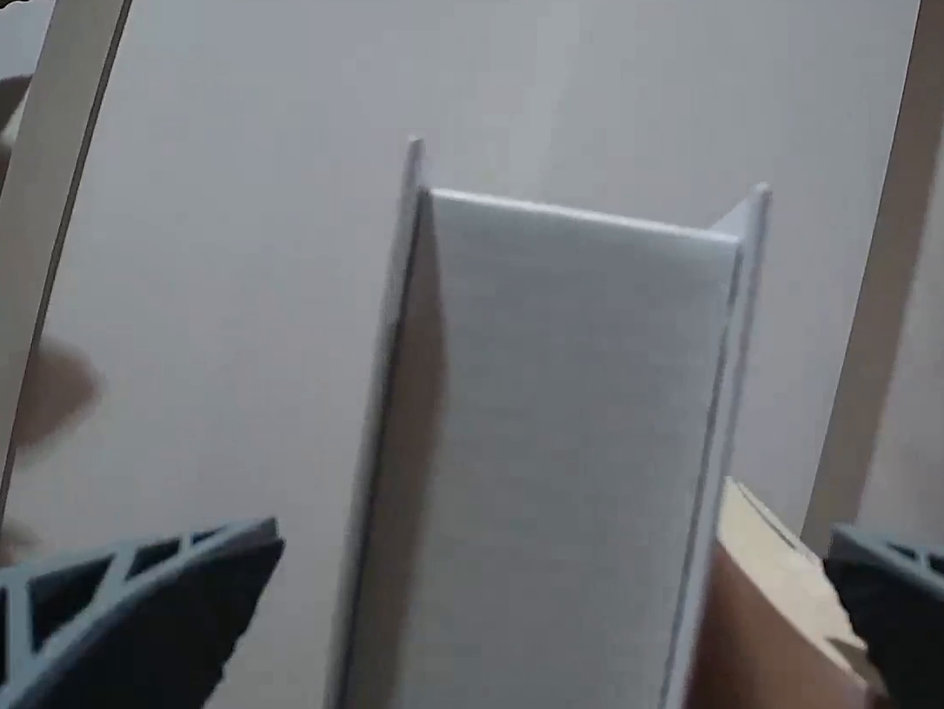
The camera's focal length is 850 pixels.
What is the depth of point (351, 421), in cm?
140.0
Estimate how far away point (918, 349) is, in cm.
142.2
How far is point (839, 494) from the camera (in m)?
1.409
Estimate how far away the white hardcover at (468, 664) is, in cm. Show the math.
Actual span ≈ 4.0 cm
Edge pixels: (334, 643), (684, 700)
Span in pixels = √((684 − 334)² + (700 − 643)²) = 355 px
Depth = focal length × actual span ÷ span in pixels = 850 × 4.0 ÷ 355 = 9.6 cm
